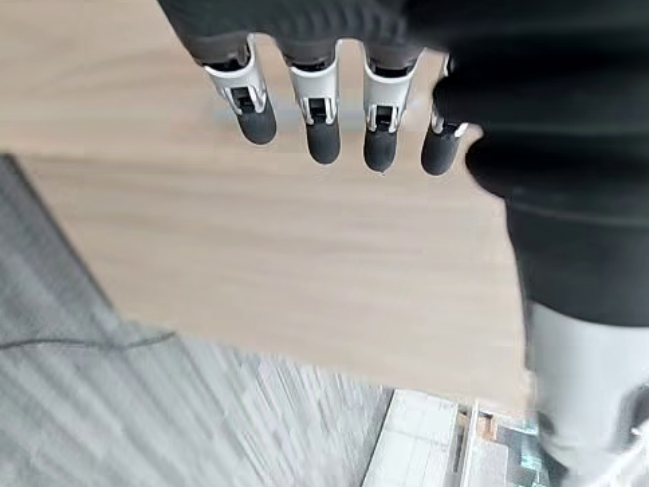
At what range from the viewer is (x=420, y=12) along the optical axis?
0.266 feet

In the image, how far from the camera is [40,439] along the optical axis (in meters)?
0.782

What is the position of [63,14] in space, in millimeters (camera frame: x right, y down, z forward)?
(-239, -211, 414)

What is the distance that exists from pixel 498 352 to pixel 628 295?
1.563 feet

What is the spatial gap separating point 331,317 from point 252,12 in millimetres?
508

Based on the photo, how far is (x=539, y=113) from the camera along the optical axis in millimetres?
68

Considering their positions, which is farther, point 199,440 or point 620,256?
point 199,440

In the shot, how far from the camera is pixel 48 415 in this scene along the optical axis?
79.2 cm

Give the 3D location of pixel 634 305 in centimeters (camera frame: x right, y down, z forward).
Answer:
(5.4, 1.1, 7.0)

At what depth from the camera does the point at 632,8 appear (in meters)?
0.059

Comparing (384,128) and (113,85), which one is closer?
(384,128)

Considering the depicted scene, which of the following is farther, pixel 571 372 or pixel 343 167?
pixel 343 167

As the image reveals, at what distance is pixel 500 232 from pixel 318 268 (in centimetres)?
22.4

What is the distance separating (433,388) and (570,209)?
0.582 meters

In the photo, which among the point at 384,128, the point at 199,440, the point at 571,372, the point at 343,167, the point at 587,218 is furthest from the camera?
the point at 199,440

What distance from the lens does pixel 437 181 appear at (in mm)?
386

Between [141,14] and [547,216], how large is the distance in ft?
1.358

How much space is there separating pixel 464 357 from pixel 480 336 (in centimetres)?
5.3

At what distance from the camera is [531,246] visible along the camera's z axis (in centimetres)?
7.8

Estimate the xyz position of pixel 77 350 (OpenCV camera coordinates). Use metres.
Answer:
(-0.472, 0.207, 0.832)

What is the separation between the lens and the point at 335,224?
0.466m

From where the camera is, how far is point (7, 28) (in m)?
0.449

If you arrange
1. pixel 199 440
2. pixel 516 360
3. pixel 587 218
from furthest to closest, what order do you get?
pixel 199 440 > pixel 516 360 > pixel 587 218
